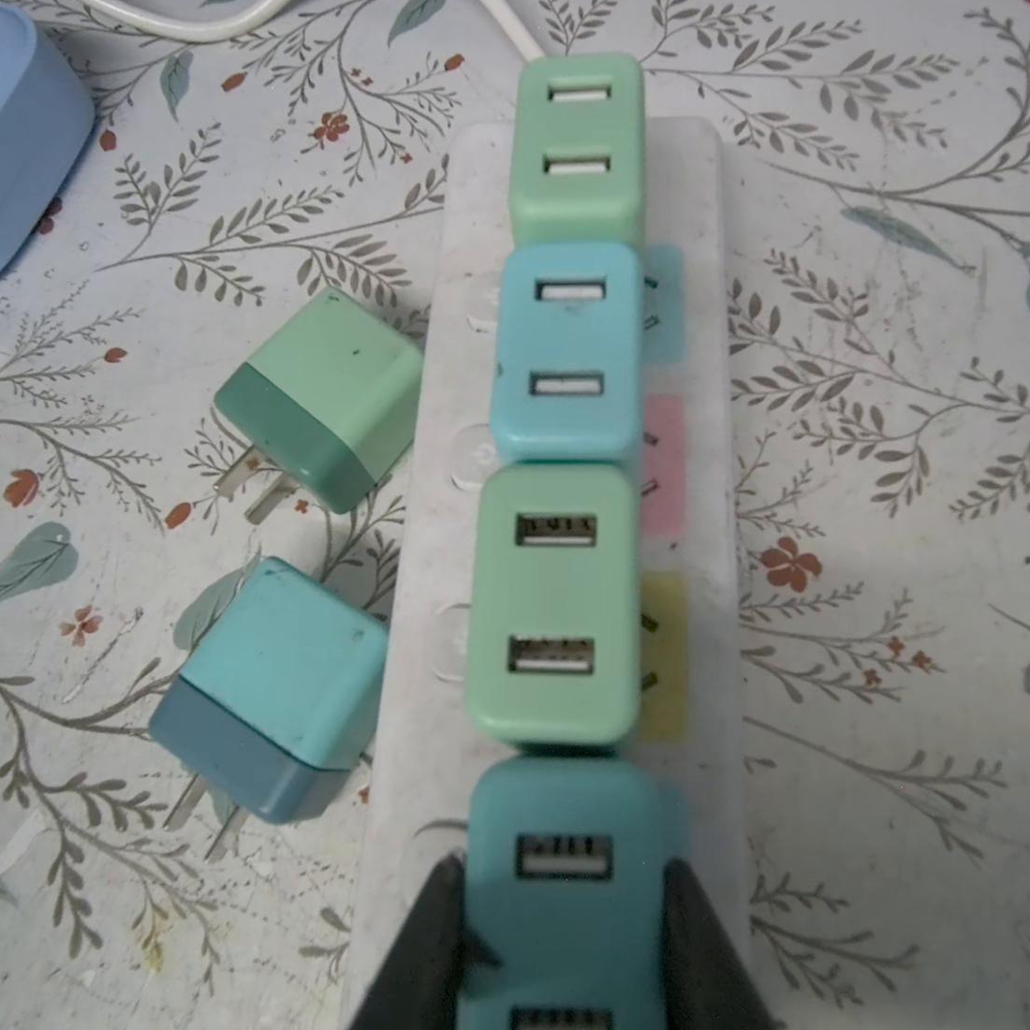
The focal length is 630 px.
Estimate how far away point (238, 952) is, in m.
0.151
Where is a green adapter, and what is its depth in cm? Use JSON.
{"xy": [322, 405], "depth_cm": 16.3}
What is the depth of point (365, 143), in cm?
22.6
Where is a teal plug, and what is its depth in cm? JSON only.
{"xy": [566, 962], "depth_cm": 7.8}
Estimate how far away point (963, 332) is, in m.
0.187
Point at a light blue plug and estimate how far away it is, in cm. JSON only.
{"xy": [566, 353], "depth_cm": 10.7}
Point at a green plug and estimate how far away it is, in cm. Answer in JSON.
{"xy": [555, 610], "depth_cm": 9.3}
